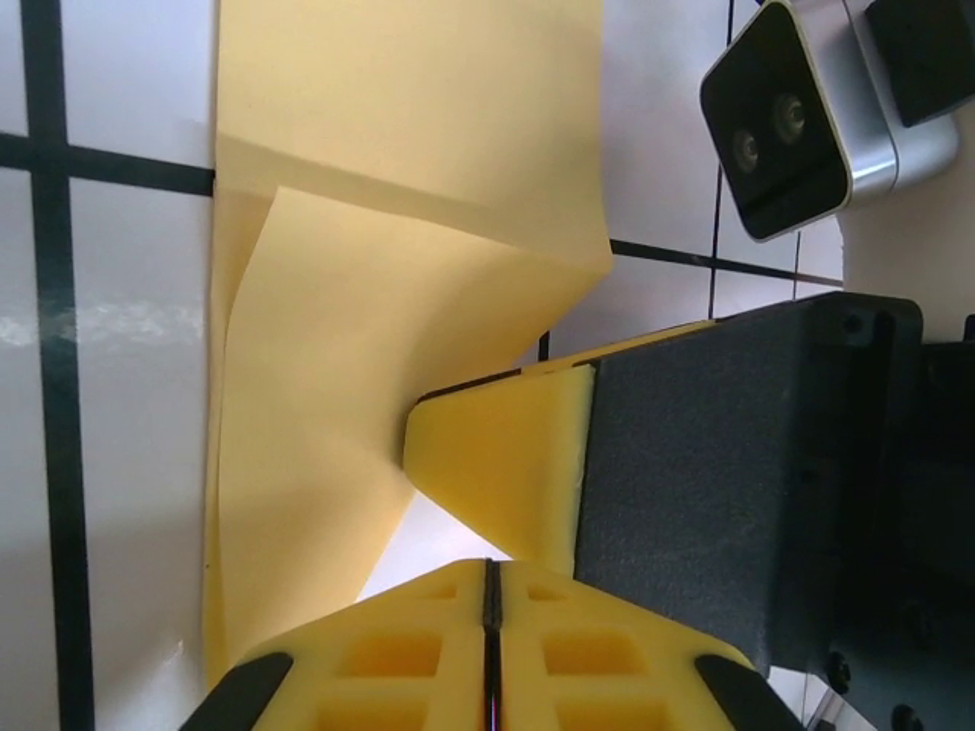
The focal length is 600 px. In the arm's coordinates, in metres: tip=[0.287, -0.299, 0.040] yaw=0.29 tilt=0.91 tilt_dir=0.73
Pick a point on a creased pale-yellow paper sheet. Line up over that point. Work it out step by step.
Creased pale-yellow paper sheet: pixel (407, 220)
Going straight down, the gripper lands at: (370, 537)
Offset right in the picture ~ 0.010 m
Offset up in the picture ~ 0.059 m
Picture right, in the arm's axes = (cos(yaw), sin(yaw)) = (cos(0.29), sin(0.29)) = (0.958, 0.286)
Picture up, in the arm's axes = (-sin(yaw), cos(yaw)) = (-0.286, 0.958)
Move = offset right * picture right + offset up * picture up = 0.010 * (0.958, 0.286) + 0.059 * (-0.286, 0.958) = (-0.007, 0.059) m
Goal = tip + move = (0.287, -0.299) + (-0.007, 0.059) = (0.280, -0.240) m
Length of the move = sqrt((-0.007)**2 + 0.059**2) = 0.059 m
Lined up before the move (within 0.02 m)? 0.059 >= 0.02, so no
